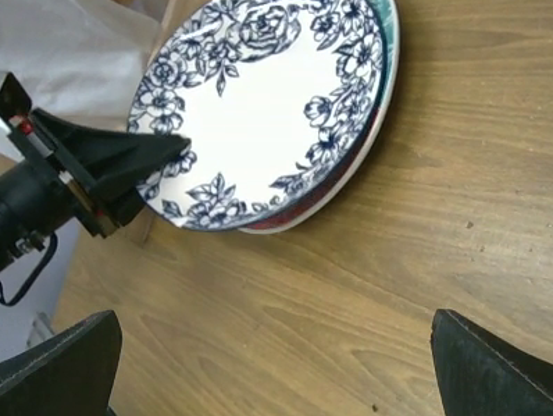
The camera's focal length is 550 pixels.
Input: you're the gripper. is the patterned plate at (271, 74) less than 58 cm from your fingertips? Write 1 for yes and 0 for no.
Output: 1
